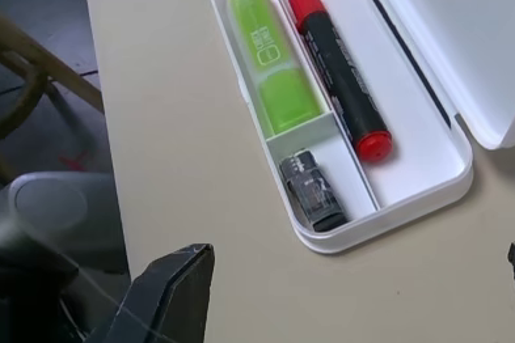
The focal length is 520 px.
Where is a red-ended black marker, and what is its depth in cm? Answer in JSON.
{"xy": [363, 125], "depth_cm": 23.9}
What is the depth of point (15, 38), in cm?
102.4
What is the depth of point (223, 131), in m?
0.280
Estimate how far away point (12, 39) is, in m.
1.024
